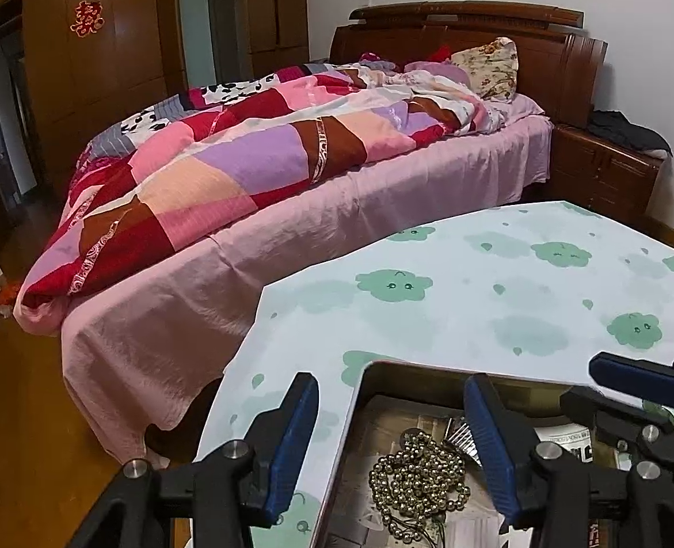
Relative to the metal tray at (x=444, y=372), the spot at (x=200, y=251) is further back by 49 centimetres.
Depth-wise, the spot at (x=535, y=76) exceeds the spot at (x=478, y=474) by 115 centimetres.
The estimated distance from the spot at (x=600, y=308) to the metal tray at (x=444, y=372) is 19 centimetres.
